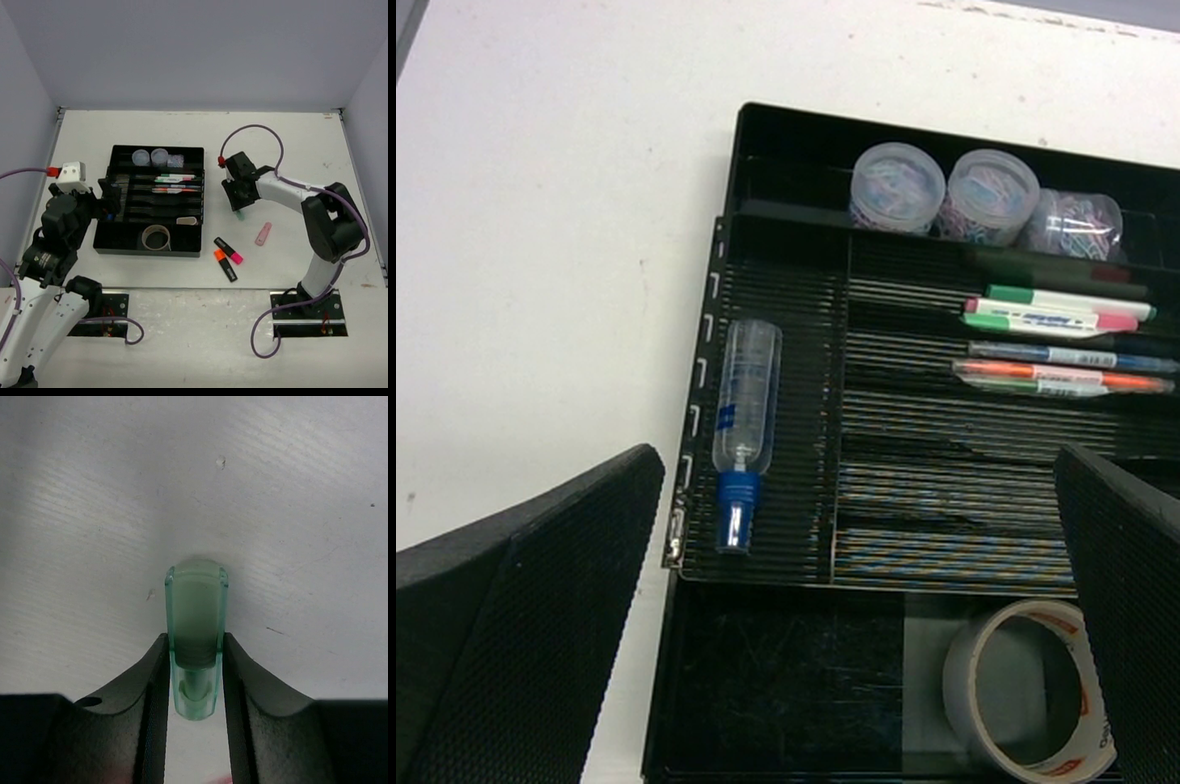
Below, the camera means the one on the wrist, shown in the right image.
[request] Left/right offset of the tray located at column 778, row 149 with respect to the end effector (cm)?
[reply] 6.4 cm to the left.
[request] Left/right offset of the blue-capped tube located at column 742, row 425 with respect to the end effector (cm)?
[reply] 6.9 cm to the left.
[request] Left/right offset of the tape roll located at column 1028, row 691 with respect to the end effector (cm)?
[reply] 8.6 cm to the right.
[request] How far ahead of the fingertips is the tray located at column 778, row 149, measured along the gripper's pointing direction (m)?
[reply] I'd say 0.343 m.
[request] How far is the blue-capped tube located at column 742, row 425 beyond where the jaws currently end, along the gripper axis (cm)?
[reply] 14.2 cm in the pointing direction.
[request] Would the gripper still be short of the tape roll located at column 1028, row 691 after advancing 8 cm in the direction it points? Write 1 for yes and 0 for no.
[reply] 0
